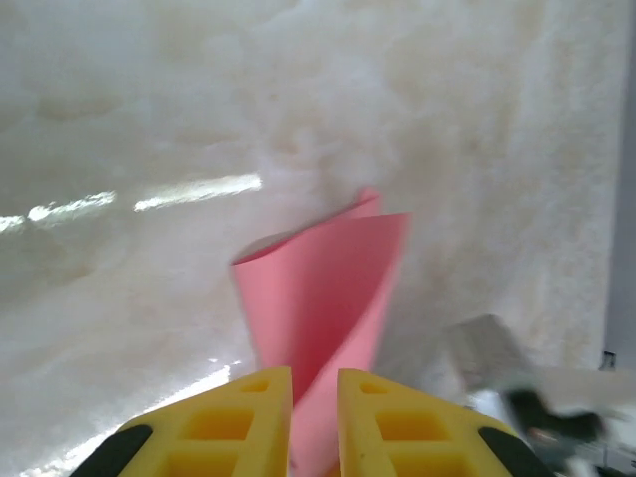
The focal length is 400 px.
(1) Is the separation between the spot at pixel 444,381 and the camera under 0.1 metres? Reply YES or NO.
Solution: NO
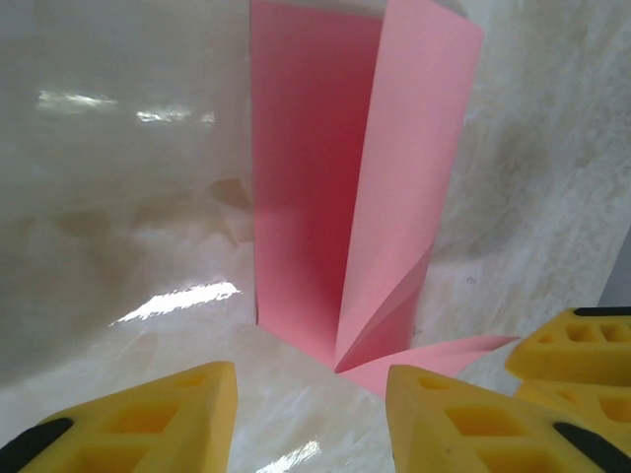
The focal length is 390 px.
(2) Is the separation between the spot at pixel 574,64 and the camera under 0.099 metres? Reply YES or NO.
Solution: NO
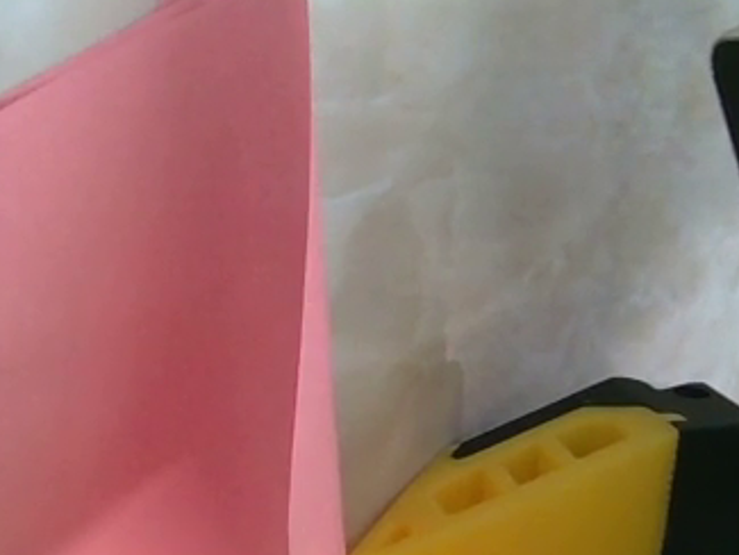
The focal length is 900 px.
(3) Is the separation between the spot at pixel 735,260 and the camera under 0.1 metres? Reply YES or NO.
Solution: NO
